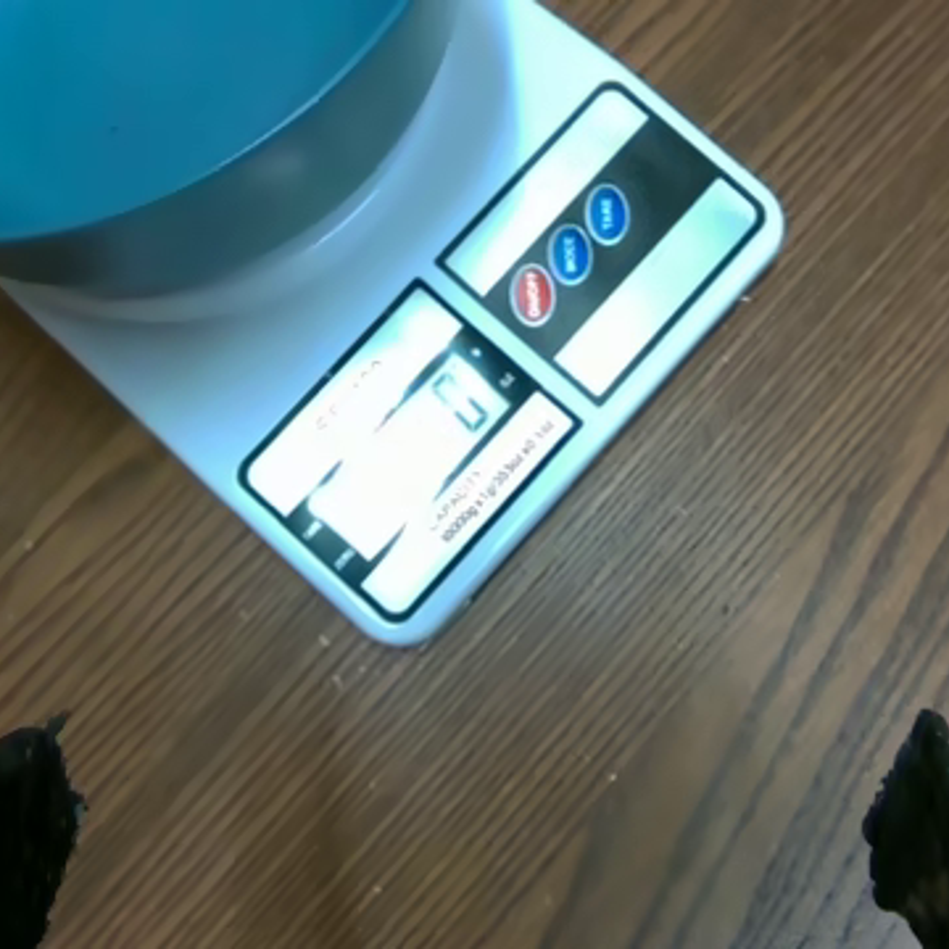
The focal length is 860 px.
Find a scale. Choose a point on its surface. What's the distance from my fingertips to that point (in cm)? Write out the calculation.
Where the fingertips would meet: pixel (483, 780), depth ≈ 9.5 cm
Scale: pixel (391, 386), depth ≈ 21.2 cm
Ahead = object depth − fingertip depth = 21.2 − 9.5 = 11.7 cm
Right of the fingertips ≈ -2.4 cm
Down from the fingertips ≈ -5.6 cm
Distance = √(ahead² + right² + down²) = √(11.7² + (-2.4)² + (-5.6)²) = 13.2 cm
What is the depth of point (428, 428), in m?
0.21
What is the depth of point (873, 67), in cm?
23.9
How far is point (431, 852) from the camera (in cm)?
20.9
